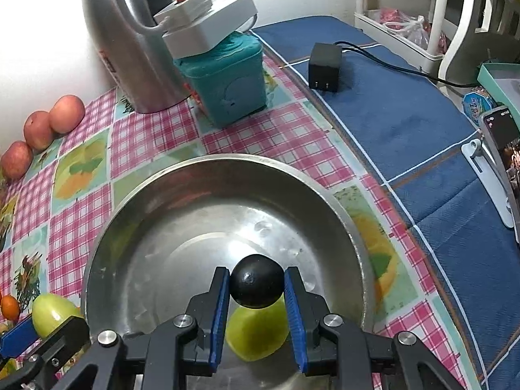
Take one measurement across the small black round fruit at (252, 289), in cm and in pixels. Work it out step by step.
Actual span: about 2.8 cm
Opposite edges: (243, 306), (270, 259)
Apparent span = sqrt((270 - 243)^2 + (306 - 259)^2) = 54 px
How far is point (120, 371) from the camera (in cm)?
5.6
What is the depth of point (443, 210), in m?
0.186
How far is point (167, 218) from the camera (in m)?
0.226
